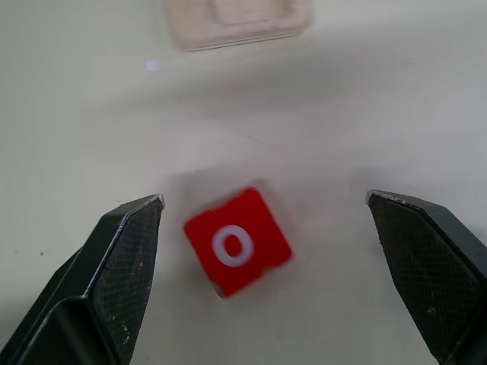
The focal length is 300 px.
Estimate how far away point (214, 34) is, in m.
0.120
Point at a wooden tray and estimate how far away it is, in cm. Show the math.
Location: (237, 21)
Endpoints: (168, 25), (308, 25)
Size in the image = 308 − 168 = 140 px
True size ≈ 5.7 cm
Distance = focal length × true size / size in the image = 300 × 5.7 / 140 = 12.2 cm
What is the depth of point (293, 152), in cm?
11.5
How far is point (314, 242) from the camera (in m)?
0.107
